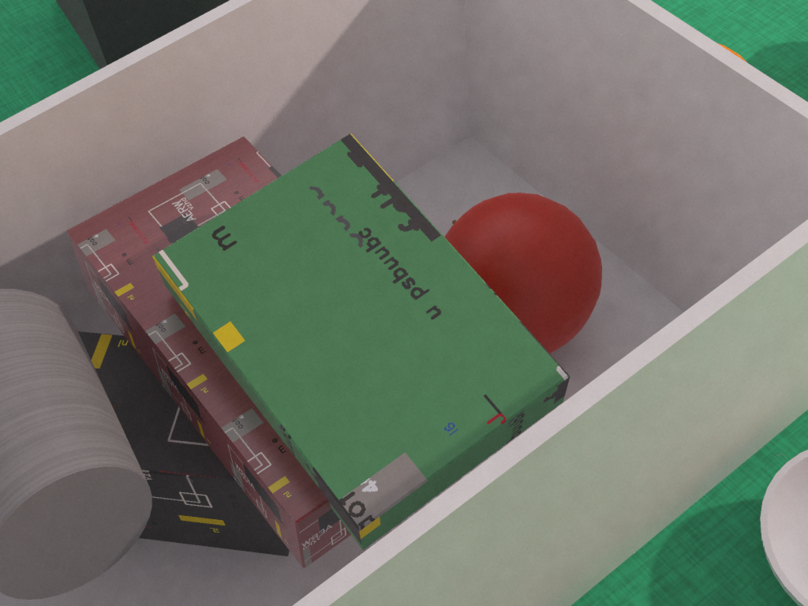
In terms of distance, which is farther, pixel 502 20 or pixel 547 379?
pixel 502 20

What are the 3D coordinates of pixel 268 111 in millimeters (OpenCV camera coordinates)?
(-67, -95, 561)

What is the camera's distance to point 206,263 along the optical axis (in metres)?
0.45

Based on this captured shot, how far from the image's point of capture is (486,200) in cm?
55.3

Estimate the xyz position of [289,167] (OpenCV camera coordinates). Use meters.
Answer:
(-0.060, -0.071, 0.597)

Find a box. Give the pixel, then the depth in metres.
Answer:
(361, 336), 0.430 metres

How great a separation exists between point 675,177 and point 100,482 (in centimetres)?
29.6

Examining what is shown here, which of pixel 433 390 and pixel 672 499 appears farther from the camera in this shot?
pixel 672 499

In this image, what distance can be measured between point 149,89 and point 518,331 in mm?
203

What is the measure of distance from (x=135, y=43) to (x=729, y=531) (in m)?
0.45

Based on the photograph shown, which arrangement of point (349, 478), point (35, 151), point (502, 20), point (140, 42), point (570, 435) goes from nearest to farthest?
point (570, 435), point (349, 478), point (35, 151), point (502, 20), point (140, 42)

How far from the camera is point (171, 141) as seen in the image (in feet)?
1.75

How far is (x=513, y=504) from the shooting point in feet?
1.25

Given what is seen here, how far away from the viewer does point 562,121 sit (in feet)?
1.93

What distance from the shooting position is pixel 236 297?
0.44 m

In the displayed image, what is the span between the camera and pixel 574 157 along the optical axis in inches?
23.52

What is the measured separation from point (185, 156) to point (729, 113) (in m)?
0.25

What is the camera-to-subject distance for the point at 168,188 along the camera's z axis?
1.668 feet
